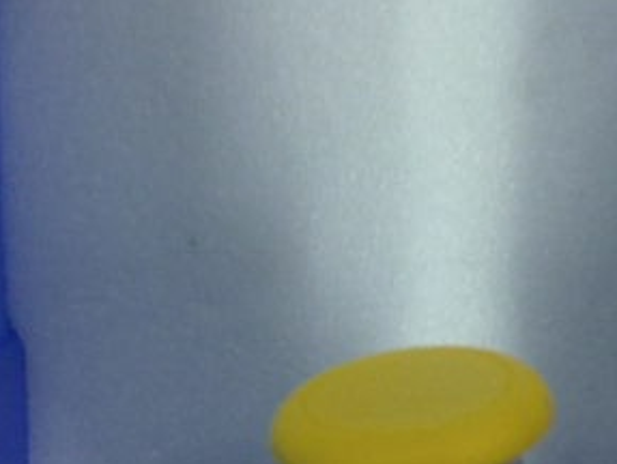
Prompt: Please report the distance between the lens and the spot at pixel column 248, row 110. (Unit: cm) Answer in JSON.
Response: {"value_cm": 18.7}

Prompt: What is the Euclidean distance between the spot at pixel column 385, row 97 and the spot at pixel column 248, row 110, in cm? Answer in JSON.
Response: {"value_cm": 2.6}

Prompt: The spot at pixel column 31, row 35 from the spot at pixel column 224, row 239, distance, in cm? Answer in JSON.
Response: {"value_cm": 5.1}

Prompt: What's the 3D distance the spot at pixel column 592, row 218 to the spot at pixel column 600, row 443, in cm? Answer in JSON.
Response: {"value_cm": 4.5}

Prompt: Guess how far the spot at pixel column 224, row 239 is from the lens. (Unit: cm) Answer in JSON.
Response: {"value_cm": 19.0}

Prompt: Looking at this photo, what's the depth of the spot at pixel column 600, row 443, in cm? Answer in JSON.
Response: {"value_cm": 19.3}

